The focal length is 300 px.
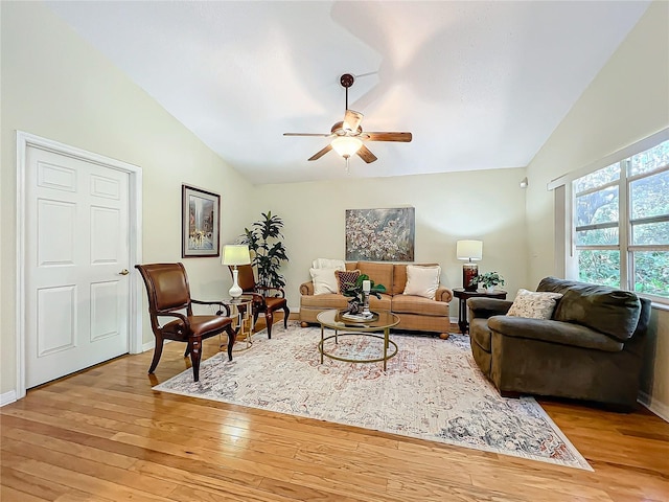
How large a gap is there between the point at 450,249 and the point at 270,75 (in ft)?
11.6

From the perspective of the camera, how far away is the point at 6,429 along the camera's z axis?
1909mm

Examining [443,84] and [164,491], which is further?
[443,84]

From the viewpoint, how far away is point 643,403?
2.24 m

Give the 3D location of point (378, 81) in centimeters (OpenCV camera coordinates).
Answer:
(44, -169, 295)

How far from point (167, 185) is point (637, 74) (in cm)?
468

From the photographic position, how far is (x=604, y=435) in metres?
1.87

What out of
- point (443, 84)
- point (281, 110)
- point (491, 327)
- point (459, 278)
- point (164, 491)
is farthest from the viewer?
point (459, 278)

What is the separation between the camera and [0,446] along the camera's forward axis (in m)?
1.76

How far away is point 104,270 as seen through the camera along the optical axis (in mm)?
3035

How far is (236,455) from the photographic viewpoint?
66.2 inches

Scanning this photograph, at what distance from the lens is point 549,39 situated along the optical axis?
2.44 metres

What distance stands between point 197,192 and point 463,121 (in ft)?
11.8

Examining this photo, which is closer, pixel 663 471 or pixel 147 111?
pixel 663 471

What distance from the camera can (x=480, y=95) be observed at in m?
3.08

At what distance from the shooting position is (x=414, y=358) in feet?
10.4

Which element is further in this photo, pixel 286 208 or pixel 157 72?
pixel 286 208

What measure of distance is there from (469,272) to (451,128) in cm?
196

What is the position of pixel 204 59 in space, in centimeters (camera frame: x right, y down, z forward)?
(-124, -183, 283)

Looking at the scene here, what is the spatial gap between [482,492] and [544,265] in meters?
3.40

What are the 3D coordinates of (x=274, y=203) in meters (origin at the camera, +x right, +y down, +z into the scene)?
(-1.13, -0.89, 5.55)

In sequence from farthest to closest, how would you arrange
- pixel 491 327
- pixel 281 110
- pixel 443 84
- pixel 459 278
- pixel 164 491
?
1. pixel 459 278
2. pixel 281 110
3. pixel 443 84
4. pixel 491 327
5. pixel 164 491

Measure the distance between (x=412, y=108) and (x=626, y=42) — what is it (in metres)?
1.75
